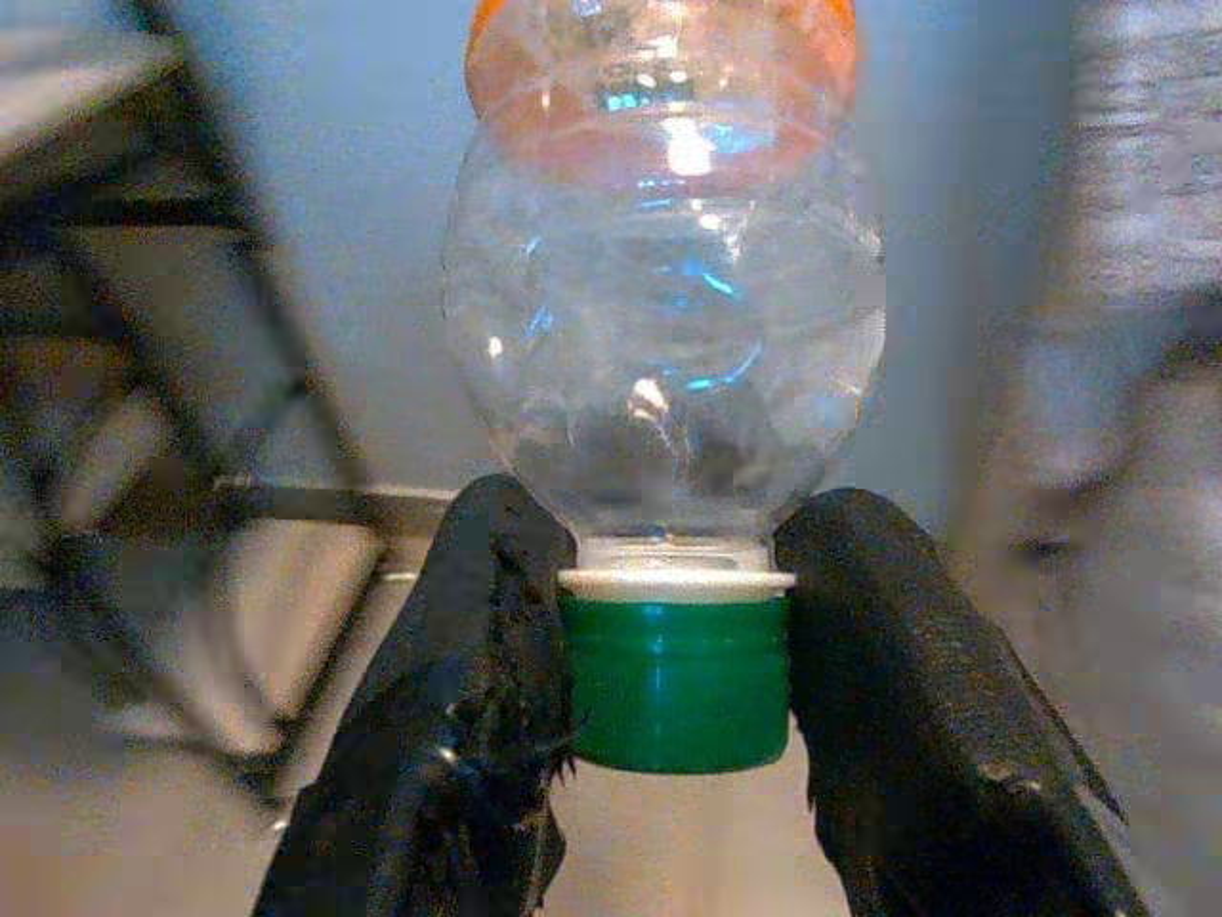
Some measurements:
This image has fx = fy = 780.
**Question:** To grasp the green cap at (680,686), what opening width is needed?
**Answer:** That'd be about 0.022 metres.

